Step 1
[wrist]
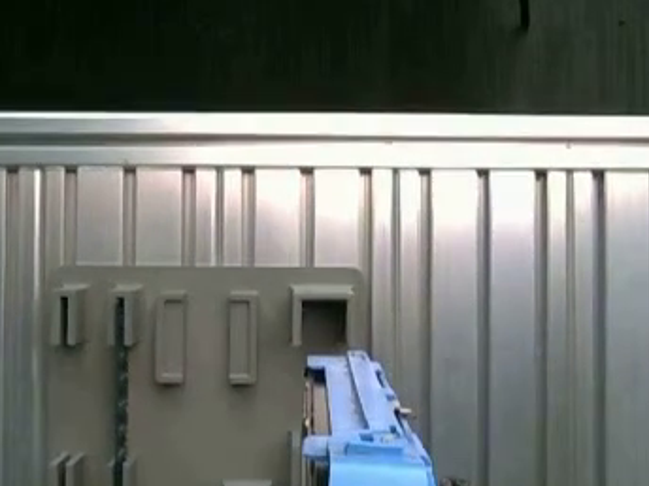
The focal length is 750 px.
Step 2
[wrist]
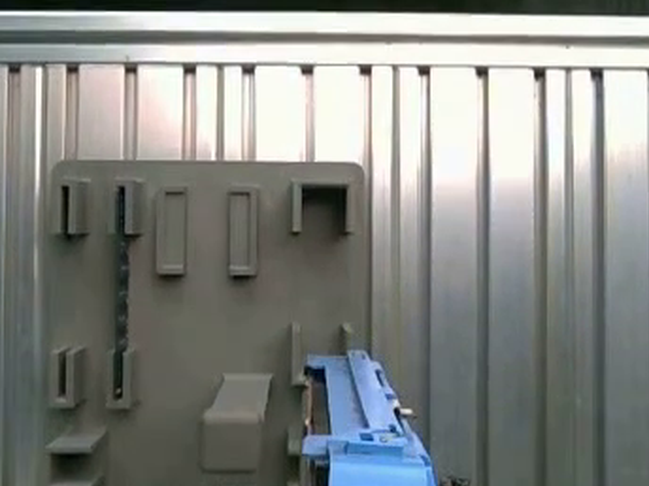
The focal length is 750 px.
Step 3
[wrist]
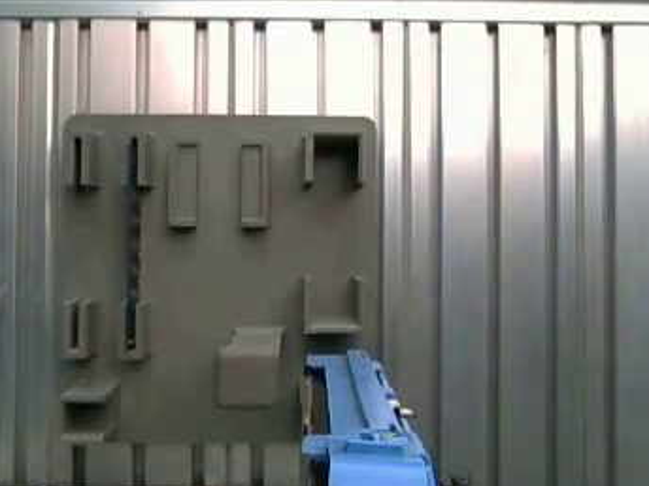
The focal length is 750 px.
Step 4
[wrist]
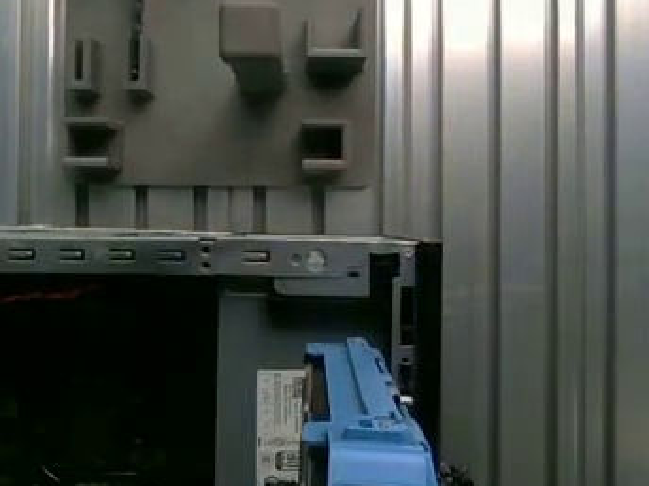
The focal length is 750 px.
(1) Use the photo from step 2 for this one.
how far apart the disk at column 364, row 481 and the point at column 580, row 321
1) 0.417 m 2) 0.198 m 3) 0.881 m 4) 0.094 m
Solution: 1
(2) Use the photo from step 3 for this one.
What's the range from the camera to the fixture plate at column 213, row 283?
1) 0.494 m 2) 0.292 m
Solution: 1
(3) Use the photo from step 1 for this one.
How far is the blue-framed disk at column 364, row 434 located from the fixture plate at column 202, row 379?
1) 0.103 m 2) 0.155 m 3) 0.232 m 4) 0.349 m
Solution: 4
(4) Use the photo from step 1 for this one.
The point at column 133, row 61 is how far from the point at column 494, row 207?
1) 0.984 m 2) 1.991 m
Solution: 1
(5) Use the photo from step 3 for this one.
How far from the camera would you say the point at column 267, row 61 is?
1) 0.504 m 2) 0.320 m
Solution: 1
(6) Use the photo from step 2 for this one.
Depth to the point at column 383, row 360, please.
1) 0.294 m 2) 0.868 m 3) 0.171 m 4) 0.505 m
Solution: 4
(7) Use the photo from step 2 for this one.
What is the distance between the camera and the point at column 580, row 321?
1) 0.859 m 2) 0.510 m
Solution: 2
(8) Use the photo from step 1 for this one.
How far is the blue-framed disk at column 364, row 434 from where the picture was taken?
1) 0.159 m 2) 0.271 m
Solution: 1
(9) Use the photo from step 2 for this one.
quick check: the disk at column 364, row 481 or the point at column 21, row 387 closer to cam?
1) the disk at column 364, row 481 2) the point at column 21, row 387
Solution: 1
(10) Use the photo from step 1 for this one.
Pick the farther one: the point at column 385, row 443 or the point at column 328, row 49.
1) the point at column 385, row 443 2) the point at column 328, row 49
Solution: 2
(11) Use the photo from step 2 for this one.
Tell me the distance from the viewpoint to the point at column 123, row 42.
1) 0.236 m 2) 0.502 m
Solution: 2
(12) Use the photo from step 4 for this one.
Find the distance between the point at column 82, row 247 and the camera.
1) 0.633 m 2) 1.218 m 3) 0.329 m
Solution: 3
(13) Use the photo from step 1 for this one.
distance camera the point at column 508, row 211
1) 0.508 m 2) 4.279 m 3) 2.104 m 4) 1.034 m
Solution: 1
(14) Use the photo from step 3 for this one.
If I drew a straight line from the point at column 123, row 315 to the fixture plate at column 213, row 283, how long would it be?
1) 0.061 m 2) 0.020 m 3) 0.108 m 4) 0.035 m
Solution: 1
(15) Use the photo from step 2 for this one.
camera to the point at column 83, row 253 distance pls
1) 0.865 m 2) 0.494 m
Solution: 2
